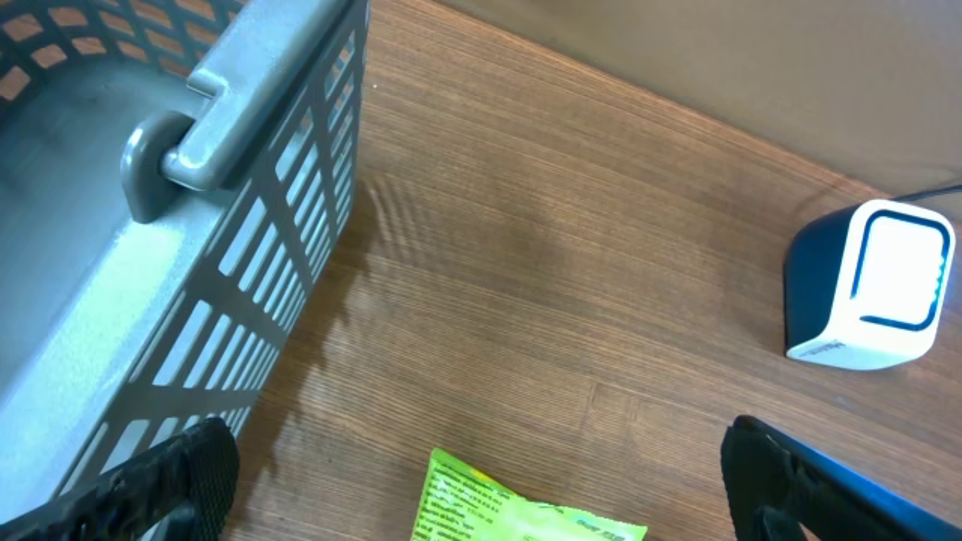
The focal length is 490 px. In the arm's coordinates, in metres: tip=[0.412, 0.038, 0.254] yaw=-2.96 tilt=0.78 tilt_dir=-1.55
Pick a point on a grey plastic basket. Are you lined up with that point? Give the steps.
Grey plastic basket: at (178, 178)
Spot straight below the gripper: (421, 433)
Error right in the image ≈ -0.071 m
Error up in the image ≈ 0.060 m
Image right, in the arm's axes = (cos(yaw), sin(yaw)) = (cos(-2.96), sin(-2.96)) = (-0.984, -0.181)
Image up, in the arm's axes = (-sin(yaw), cos(yaw)) = (0.181, -0.984)
Move = error right × image right + error up × image up = -0.071 × (-0.984, -0.181) + 0.060 × (0.181, -0.984) = (0.081, -0.046) m
New position = tip + move = (0.412, 0.038) + (0.081, -0.046) = (0.493, -0.008) m
Length of the move = √(0.081² + (-0.046)²) = 0.093 m
Lined up (within 0.02 m)? 0.093 ≥ 0.02, so no
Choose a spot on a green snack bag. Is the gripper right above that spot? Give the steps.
Green snack bag: at (469, 510)
Spot straight below the gripper: (421, 433)
Error right in the image ≈ 0.031 m
Error up in the image ≈ -0.046 m
Image right, in the arm's axes = (cos(yaw), sin(yaw)) = (cos(-2.96), sin(-2.96)) = (-0.984, -0.181)
Image up, in the arm's axes = (-sin(yaw), cos(yaw)) = (0.181, -0.984)
Move = error right × image right + error up × image up = 0.031 × (-0.984, -0.181) + (-0.046) × (0.181, -0.984) = (-0.039, 0.040) m
New position = tip + move = (0.412, 0.038) + (-0.039, 0.040) = (0.373, 0.078) m
Length of the move = √((-0.039)² + 0.040²) = 0.056 m
Lined up (within 0.02 m)? 0.056 ≥ 0.02, so no
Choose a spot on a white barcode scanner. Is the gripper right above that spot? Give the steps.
White barcode scanner: at (869, 254)
Spot straight below the gripper: (421, 433)
Error right in the image ≈ 0.320 m
Error up in the image ≈ 0.127 m
Image right, in the arm's axes = (cos(yaw), sin(yaw)) = (cos(-2.96), sin(-2.96)) = (-0.984, -0.181)
Image up, in the arm's axes = (-sin(yaw), cos(yaw)) = (0.181, -0.984)
Move = error right × image right + error up × image up = 0.320 × (-0.984, -0.181) + 0.127 × (0.181, -0.984) = (-0.292, -0.183) m
New position = tip + move = (0.412, 0.038) + (-0.292, -0.183) = (0.120, -0.145) m
Length of the move = √((-0.292)² + (-0.183)²) = 0.345 m
Lined up (within 0.02 m)? 0.345 ≥ 0.02, so no
